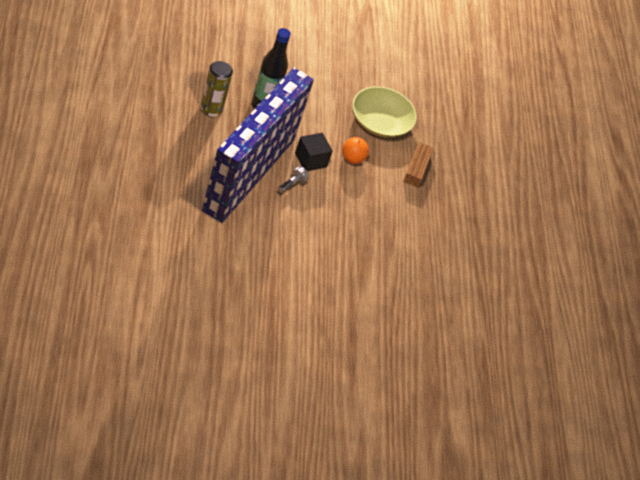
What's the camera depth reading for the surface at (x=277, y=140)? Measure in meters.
Around 2.78 m
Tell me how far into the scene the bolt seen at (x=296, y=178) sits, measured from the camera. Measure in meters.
Around 2.83 m
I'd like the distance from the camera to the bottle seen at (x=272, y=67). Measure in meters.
Around 2.85 m
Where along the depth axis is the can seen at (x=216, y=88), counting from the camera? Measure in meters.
Around 2.84 m
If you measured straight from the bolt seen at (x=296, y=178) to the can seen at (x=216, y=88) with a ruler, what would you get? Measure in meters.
Around 0.27 m
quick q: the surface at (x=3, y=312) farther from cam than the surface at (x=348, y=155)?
No
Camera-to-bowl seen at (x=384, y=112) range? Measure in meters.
Around 3.05 m
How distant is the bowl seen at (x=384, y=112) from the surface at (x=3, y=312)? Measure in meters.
Around 1.06 m
